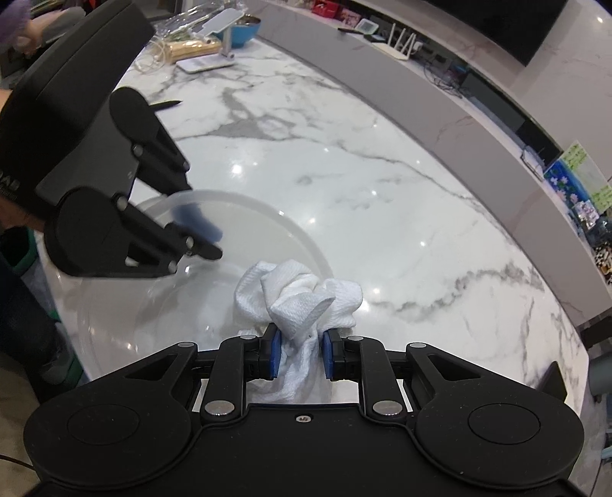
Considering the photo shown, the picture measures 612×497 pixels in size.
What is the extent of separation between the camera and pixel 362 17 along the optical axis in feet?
4.116

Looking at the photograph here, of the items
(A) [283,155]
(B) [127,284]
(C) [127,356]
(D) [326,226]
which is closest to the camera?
(C) [127,356]

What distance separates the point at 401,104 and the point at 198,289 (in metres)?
1.407

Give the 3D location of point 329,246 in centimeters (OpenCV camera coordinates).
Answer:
(2.6, -1.2, 29.3)

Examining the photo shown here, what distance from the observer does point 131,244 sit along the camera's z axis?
13.4 centimetres

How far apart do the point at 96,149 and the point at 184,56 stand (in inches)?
18.15

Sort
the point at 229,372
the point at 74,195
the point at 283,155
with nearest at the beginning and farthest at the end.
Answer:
the point at 229,372
the point at 74,195
the point at 283,155

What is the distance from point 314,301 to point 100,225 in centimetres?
10.8

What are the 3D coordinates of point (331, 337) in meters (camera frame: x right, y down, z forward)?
(0.011, 0.031, 0.109)

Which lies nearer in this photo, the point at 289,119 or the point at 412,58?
the point at 289,119

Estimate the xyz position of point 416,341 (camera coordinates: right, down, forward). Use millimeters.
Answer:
(113, 84, 264)

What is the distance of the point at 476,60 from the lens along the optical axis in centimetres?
99.3

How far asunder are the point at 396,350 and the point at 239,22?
65.3 centimetres

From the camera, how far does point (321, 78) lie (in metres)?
0.507

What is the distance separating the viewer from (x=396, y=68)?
1.136 meters

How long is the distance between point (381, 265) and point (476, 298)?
0.483 feet

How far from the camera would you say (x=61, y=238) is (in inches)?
3.52

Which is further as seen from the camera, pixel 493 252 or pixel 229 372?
pixel 493 252

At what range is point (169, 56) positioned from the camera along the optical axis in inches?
15.68

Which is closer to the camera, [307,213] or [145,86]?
[307,213]

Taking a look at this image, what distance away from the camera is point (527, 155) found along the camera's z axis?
1027 millimetres

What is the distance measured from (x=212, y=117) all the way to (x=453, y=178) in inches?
16.03

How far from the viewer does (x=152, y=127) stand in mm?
157
